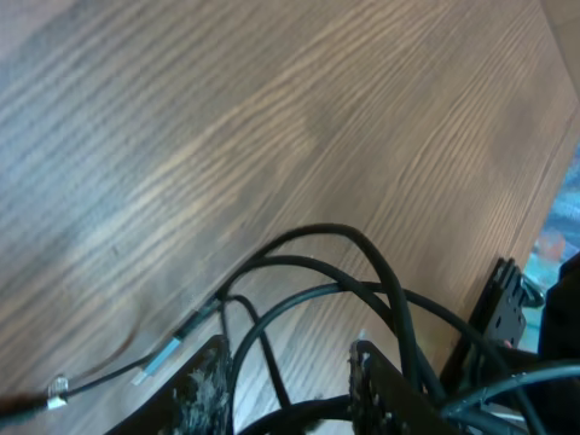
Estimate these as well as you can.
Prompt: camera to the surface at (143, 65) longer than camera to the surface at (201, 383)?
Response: yep

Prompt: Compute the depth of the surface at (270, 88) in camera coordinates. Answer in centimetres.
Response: It's about 33.6 cm away.

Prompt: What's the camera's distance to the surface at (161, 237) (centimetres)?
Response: Approximately 27.9 cm.

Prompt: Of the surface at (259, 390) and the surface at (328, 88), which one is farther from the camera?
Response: The surface at (328, 88), it's more distant.

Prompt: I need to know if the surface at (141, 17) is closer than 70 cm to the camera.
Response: yep

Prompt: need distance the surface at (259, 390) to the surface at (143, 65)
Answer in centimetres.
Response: Around 26.1 cm.

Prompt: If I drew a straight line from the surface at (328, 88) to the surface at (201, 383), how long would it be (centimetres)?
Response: Around 34.2 cm, point to point.

